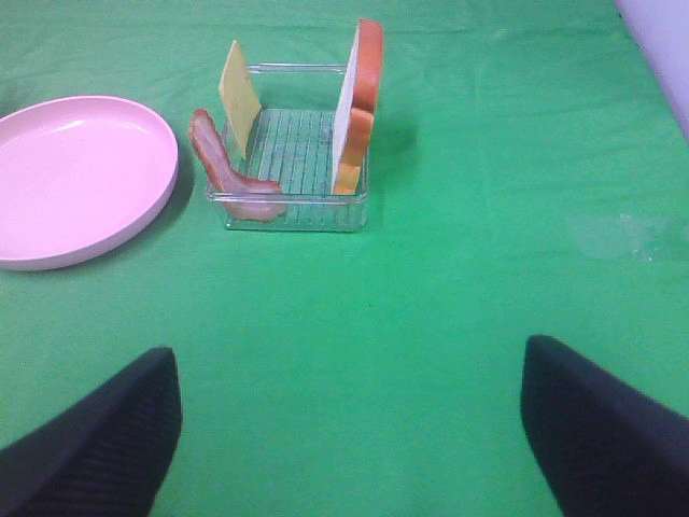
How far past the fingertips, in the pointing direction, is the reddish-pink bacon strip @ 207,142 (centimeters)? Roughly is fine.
Roughly 33 cm ahead of the tips.
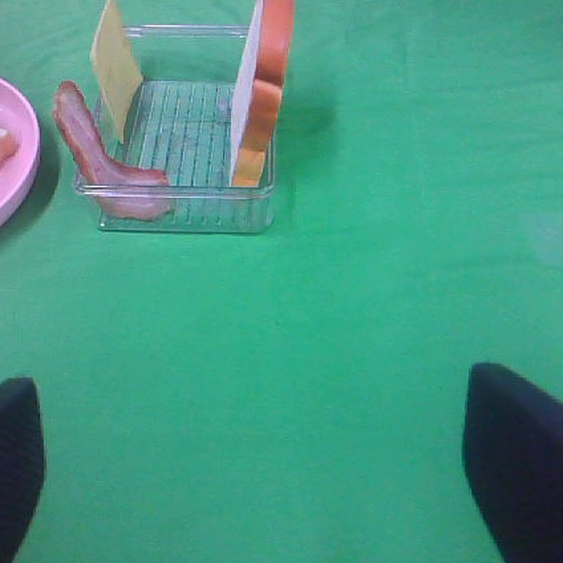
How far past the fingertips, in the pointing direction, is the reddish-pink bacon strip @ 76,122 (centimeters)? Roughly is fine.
Roughly 33 cm ahead of the tips.
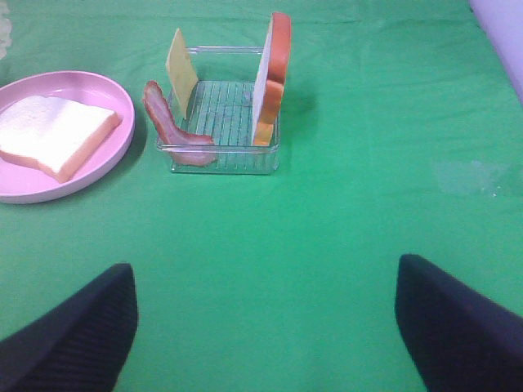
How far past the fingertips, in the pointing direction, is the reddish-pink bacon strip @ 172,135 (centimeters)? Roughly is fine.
Roughly 34 cm ahead of the tips.
